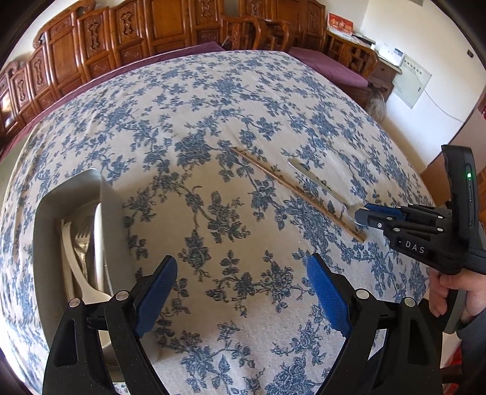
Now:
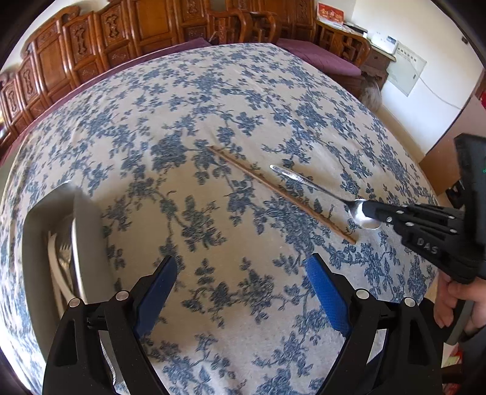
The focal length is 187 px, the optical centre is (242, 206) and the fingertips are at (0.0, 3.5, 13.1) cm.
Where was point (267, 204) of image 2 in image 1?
[287, 203]
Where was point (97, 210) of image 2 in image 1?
[118, 200]
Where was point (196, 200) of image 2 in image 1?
[222, 196]
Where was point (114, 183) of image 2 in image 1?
[136, 175]
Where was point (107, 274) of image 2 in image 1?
[128, 264]
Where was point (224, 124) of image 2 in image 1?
[245, 127]
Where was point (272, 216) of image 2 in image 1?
[291, 214]
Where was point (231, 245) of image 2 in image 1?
[254, 238]
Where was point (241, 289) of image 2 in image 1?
[264, 279]
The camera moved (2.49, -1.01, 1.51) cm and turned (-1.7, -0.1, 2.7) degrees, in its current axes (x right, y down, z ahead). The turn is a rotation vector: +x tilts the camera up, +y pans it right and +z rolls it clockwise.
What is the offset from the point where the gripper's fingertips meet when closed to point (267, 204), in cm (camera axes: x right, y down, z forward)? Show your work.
In image 1: (287, 203)
Lens distortion: small
Corrected for the turn = (287, 203) rotated by (1.7, 0.1, -2.7) degrees = (287, 195)
Shift in x = 287 - 267 = 20 px
Pixels from centre = 287 - 242 = 45 px
Depth = (focal length * move right - pixels from centre * move ahead) / shift = (187 * 2.49 - 45 * 1.51) / 20 = (465.63 - 67.95) / 20 = 397.68 / 20 = 19.9 cm
Right of the camera = (x - centre x) * depth / focal length = (267 - 242) * 19.9 / 187 = 2.7 cm
Down from the camera = (y - centre y) * depth / focal length = (204 - 206) * 19.9 / 187 = -0.2 cm
Offset = (right, down, depth) - fingertips = (2.7, -0.2, 19.9) - (0.0, 3.5, 13.1) = (2.7, -3.7, 6.8) cm
If I closed now, would that point be between the fingertips? no
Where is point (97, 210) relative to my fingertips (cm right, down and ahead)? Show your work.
In image 1: (118, 200)
Lens distortion: too large to triangulate
Depth by eye: about 17.0 cm
Right of the camera: about -17.0 cm
Down from the camera: about 0.4 cm
Offset = (right, down, depth) - fingertips = (-17.0, 0.4, 17.0) - (0.0, 3.5, 13.1) = (-17.0, -3.1, 3.9) cm
If I closed now, would that point be between the fingertips? no
